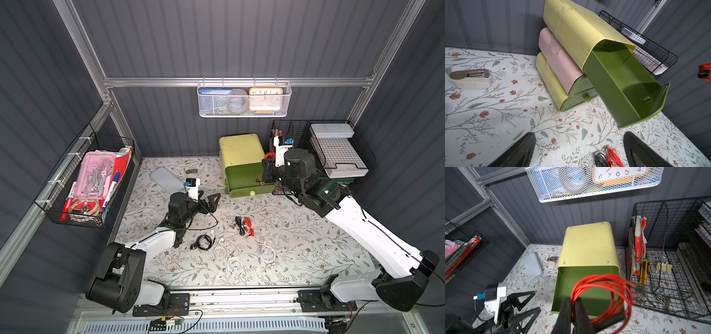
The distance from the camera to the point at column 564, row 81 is 22.4 centimetres.
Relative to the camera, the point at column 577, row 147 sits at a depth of 24.0 centimetres.
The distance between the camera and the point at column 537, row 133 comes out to 22.4 centimetres.
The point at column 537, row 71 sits 36.0 centimetres from the camera.
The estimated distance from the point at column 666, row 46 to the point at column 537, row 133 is 80.3 centimetres.
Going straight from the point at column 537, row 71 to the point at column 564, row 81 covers 18.7 centimetres.
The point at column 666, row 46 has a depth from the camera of 57.6 centimetres.
